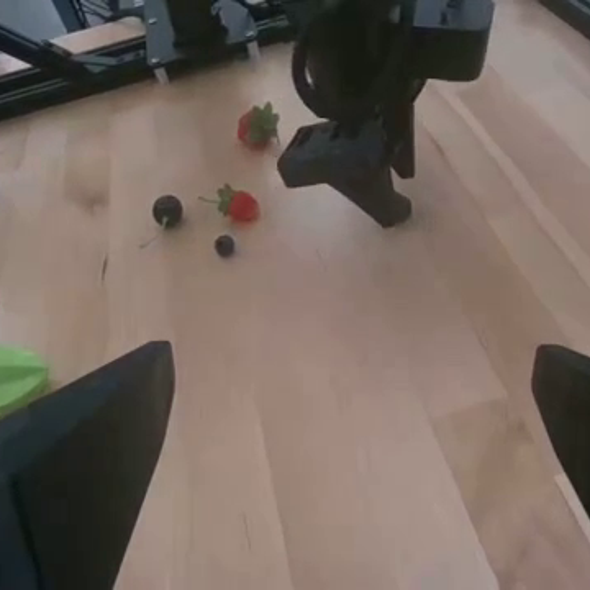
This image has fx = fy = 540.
- From the spot where the gripper fingertips meet, where is the dark berry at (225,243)? I want three numbers in mm, along the camera axes x right, y down, z forward.
= (-70, -57, 295)
